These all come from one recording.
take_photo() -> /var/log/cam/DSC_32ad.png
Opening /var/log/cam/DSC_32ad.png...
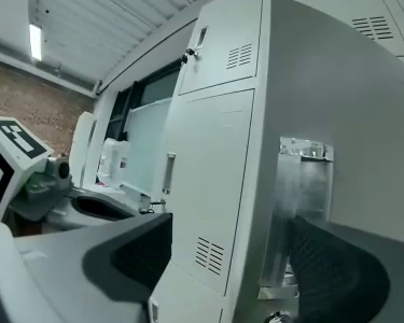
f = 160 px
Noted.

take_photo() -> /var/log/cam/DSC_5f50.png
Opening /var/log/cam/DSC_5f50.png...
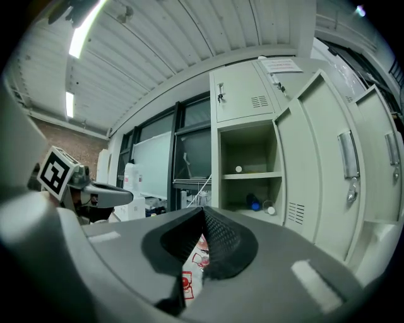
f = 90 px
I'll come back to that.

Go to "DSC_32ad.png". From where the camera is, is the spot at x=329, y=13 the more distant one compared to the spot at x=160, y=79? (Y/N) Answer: N.
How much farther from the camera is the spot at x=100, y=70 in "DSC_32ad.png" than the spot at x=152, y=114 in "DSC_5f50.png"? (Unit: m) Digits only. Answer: 1.146
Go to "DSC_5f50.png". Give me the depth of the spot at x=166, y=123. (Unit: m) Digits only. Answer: 1.922
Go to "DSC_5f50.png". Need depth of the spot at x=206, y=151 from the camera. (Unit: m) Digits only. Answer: 1.370
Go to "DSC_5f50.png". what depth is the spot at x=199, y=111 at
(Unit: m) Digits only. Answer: 1.591
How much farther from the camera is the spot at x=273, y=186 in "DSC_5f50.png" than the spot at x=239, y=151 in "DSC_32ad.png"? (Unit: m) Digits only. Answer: 0.165
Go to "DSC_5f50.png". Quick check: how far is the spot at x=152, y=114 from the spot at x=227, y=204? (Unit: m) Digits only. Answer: 2.448
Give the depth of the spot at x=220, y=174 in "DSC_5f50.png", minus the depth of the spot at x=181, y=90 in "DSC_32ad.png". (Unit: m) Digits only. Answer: -0.071
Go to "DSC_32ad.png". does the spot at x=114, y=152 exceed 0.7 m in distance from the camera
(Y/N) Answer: Y.
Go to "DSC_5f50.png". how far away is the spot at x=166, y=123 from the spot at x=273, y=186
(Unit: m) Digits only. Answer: 2.124
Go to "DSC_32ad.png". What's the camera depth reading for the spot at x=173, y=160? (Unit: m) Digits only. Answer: 0.428
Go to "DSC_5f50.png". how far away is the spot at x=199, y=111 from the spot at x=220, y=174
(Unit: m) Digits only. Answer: 1.525
